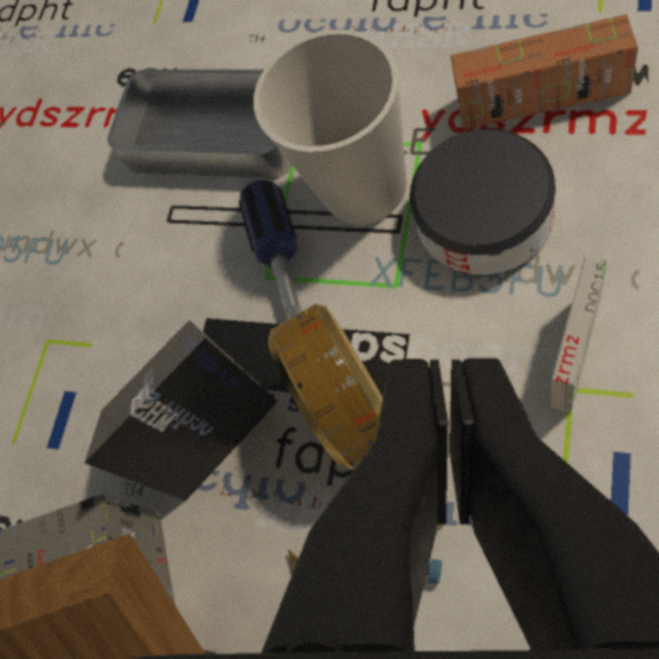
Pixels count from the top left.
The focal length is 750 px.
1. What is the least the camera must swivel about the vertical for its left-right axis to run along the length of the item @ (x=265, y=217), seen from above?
approximately 74°
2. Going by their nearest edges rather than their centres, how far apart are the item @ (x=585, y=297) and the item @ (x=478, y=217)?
approximately 4 cm
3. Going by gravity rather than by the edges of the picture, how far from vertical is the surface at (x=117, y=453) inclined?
approximately 0°
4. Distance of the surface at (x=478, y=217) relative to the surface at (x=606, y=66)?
approximately 13 cm
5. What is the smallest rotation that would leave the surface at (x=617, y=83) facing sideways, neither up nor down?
approximately 0°
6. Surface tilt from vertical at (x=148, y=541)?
approximately 0°
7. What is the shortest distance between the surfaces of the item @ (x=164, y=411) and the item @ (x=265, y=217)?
approximately 4 cm
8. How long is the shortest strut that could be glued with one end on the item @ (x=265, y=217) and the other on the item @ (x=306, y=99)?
approximately 2 cm
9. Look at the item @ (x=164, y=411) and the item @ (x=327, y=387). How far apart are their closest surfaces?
approximately 2 cm
